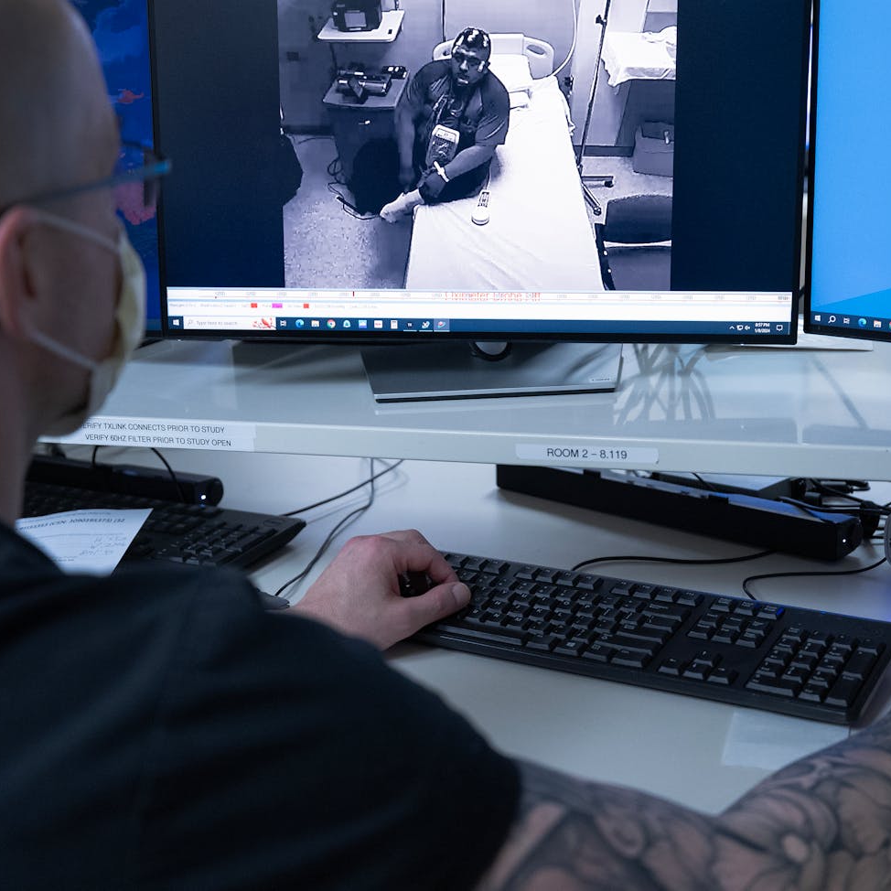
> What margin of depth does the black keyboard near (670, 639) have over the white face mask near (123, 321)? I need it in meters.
0.33
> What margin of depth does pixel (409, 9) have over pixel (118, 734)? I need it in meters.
0.60
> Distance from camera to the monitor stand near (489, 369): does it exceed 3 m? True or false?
false
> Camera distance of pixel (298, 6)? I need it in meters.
1.64
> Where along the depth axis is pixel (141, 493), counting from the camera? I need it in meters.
1.88
